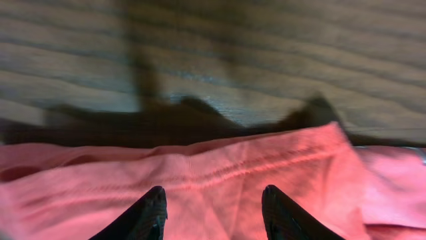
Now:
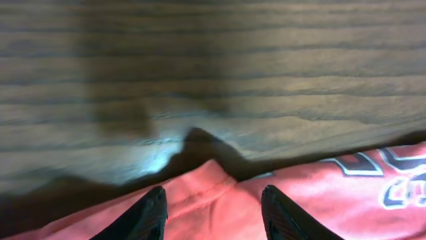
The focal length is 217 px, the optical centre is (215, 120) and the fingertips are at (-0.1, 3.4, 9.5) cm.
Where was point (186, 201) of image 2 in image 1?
[306, 150]
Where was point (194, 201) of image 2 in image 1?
[315, 152]
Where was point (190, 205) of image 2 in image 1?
[310, 155]
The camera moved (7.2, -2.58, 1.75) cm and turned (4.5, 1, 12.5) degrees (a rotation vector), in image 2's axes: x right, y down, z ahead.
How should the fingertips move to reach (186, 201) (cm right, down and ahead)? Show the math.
Match in image 1: (306, 150)
Lens distortion: small
With the camera's turn undone = (306, 150) rotated by (-4.5, -1, -12.5) degrees = (309, 147)
Parallax in x = 309 - 186 = 123 px
Pixels from centre = 309 - 215 = 94 px
Depth = (focal length * move right - pixels from centre * move ahead) / parallax = (217 * 7.2 - 94 * 1.75) / 123 = (1562.4 - 164.5) / 123 = 1397.9 / 123 = 11.4 cm
Right of the camera = (x - centre x) * depth / focal length = (186 - 215) * 11.4 / 217 = -1.5 cm
Down from the camera = (y - centre y) * depth / focal length = (201 - 120) * 11.4 / 217 = 4.3 cm
Offset = (right, down, depth) - fingertips = (-1.5, 4.3, 11.4) - (-0.1, 3.4, 9.5) = (-1.4, 0.9, 1.9) cm
Between the fingers? maybe
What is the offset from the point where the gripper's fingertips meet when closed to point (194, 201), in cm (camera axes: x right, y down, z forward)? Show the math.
Match in image 1: (315, 152)
Lens distortion: small
With the camera's turn undone = (315, 152) rotated by (-4.5, -1, -12.5) degrees = (318, 147)
Parallax in x = 318 - 194 = 124 px
Pixels from centre = 318 - 215 = 103 px
Depth = (focal length * move right - pixels from centre * move ahead) / parallax = (217 * 7.2 - 103 * 1.75) / 124 = (1562.4 - 180.25) / 124 = 1382.15 / 124 = 11.1 cm
Right of the camera = (x - centre x) * depth / focal length = (194 - 215) * 11.1 / 217 = -1.1 cm
Down from the camera = (y - centre y) * depth / focal length = (201 - 120) * 11.1 / 217 = 4.1 cm
Offset = (right, down, depth) - fingertips = (-1.1, 4.1, 11.1) - (-0.1, 3.4, 9.5) = (-1.0, 0.7, 1.6) cm
Between the fingers? maybe
